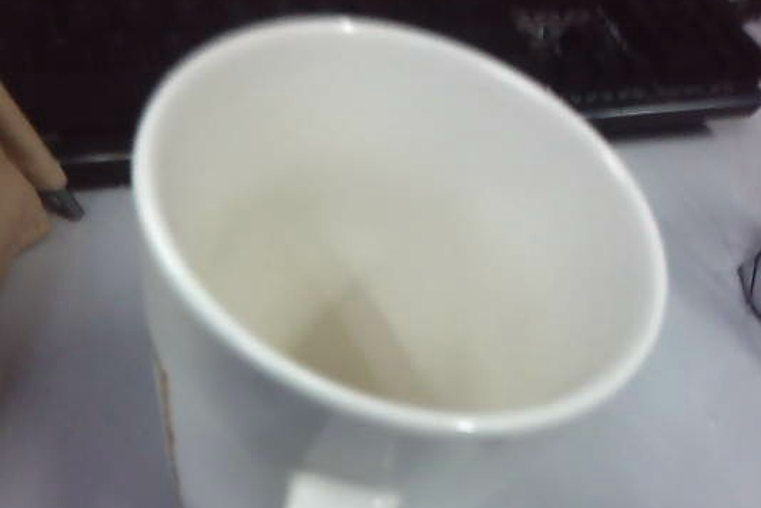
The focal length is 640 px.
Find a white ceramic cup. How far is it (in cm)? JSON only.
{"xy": [404, 258], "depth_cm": 15.0}
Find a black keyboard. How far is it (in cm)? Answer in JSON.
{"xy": [647, 52], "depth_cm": 33.1}
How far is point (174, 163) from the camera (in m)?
0.100
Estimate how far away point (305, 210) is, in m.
0.140
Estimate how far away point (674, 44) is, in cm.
33.9
